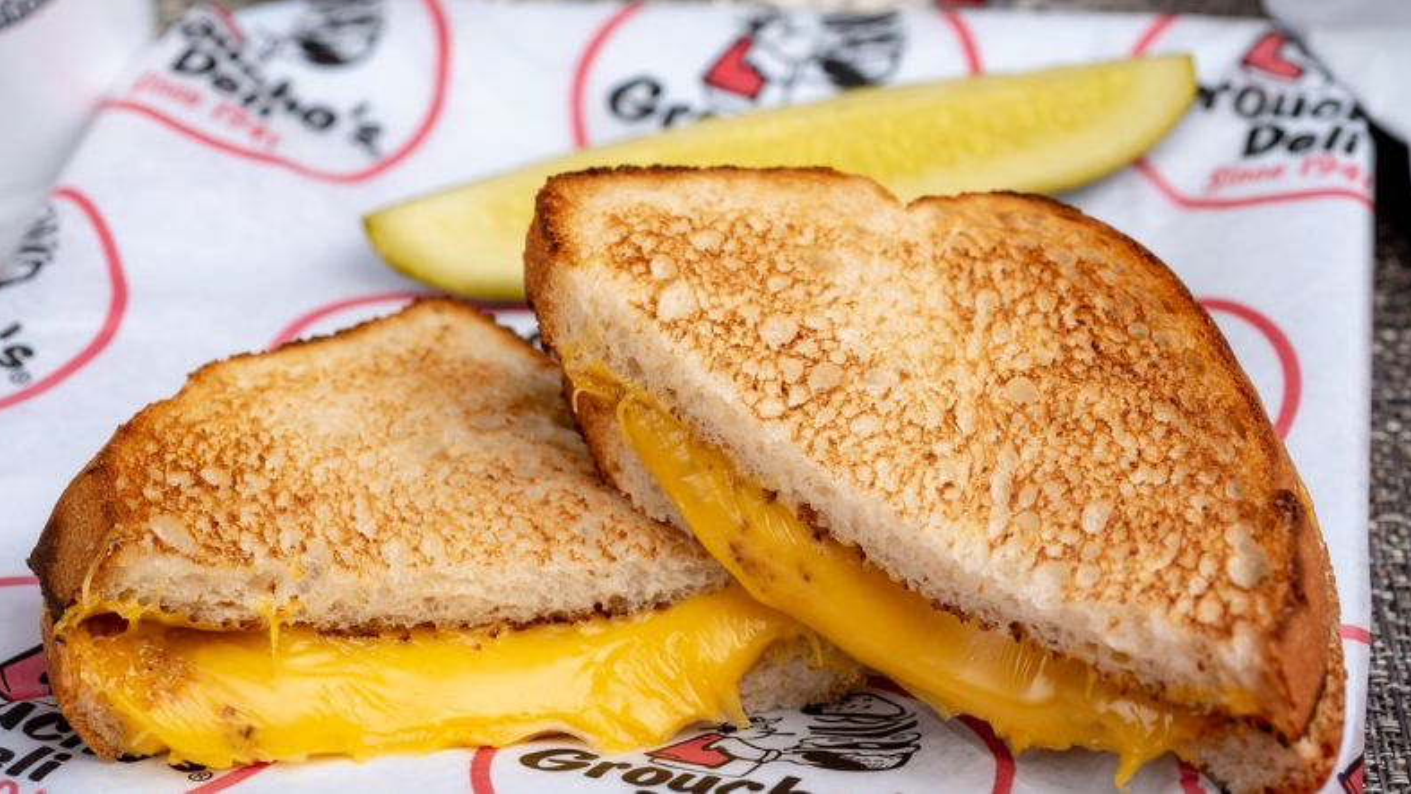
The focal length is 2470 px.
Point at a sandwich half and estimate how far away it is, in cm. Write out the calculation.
Position in the image: (389, 567)
Edges: (45, 538), (856, 667)
Size in the image = sqrt((856 - 45)**2 + (667 - 538)**2) = 821 px
Actual size ~ 11.5 cm
Distance from the camera = focal length * actual size / size in the image = 2470 * 11.5 / 821 = 34.6 cm
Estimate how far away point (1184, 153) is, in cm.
45.2
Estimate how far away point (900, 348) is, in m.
0.355
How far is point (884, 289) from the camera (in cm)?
36.6
